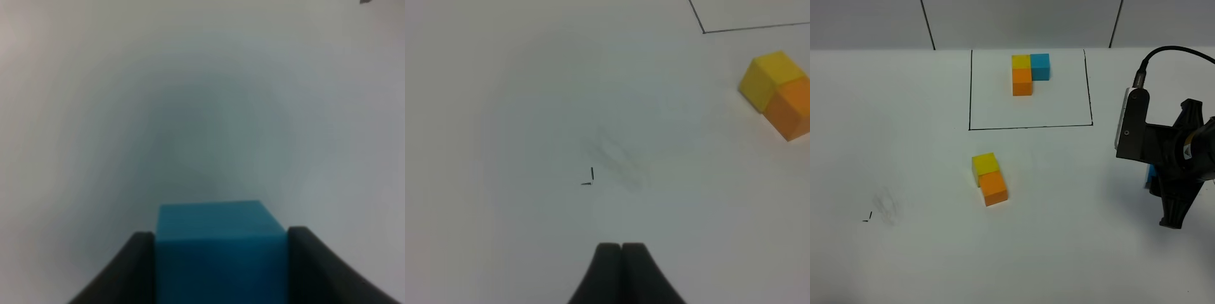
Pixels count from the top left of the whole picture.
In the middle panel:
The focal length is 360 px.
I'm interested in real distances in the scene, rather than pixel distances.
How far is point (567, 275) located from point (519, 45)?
0.883ft

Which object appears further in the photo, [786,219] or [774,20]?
[774,20]

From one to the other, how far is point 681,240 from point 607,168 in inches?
3.52

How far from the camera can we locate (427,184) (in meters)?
0.32

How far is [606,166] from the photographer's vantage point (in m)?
0.33

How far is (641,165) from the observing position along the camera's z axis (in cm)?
33.3

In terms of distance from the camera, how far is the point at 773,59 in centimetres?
35.3

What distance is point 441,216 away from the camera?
11.82 inches

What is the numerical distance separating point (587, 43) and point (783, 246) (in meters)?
0.29

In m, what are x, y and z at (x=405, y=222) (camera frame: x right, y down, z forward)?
(-0.165, 0.057, 0.297)

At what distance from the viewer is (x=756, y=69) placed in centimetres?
35.1

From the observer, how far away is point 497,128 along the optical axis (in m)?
0.35

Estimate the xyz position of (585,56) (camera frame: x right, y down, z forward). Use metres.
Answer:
(-0.026, -0.111, 0.409)

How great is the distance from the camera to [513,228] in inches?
11.65

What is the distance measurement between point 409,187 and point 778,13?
1.568ft

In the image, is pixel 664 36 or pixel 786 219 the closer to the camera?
pixel 786 219
